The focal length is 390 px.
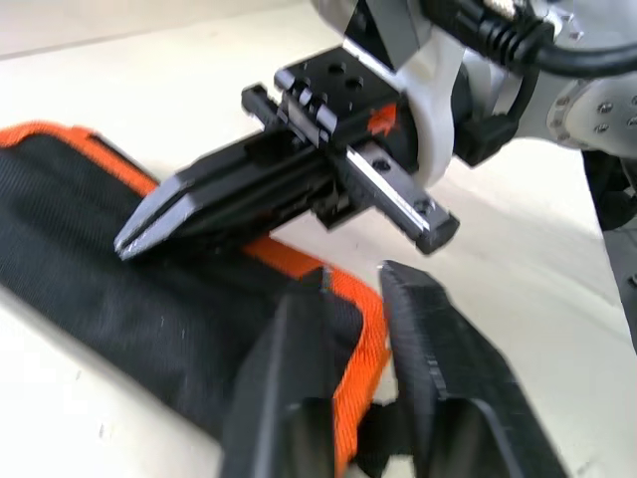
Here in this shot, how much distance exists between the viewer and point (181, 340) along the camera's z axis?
12.2 cm

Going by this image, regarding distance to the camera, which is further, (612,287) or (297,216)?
(612,287)

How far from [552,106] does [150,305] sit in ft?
0.607

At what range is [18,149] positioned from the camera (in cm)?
14.9

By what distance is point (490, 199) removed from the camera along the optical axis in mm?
287

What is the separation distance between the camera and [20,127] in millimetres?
156

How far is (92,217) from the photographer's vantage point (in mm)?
140

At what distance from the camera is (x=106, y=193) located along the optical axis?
0.493 ft

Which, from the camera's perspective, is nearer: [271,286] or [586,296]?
[271,286]

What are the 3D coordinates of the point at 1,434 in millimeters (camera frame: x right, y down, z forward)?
(-86, 53, 104)

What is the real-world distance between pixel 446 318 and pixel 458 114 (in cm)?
12.0

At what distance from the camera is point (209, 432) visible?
115 millimetres

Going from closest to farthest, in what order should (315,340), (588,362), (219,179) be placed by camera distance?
(315,340) < (219,179) < (588,362)

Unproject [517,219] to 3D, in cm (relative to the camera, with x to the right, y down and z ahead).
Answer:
(14.4, -1.3, 28.0)

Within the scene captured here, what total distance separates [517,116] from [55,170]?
0.191 m

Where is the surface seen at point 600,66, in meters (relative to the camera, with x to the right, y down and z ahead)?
(0.068, -0.041, 0.092)

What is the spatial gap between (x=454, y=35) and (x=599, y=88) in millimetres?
100

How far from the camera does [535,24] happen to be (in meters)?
0.094

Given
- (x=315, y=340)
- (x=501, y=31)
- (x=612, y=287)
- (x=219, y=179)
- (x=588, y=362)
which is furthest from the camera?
(x=612, y=287)

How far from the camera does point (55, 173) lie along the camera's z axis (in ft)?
0.484

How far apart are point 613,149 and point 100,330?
0.232 meters

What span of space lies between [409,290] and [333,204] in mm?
87

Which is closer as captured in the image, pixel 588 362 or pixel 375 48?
pixel 375 48
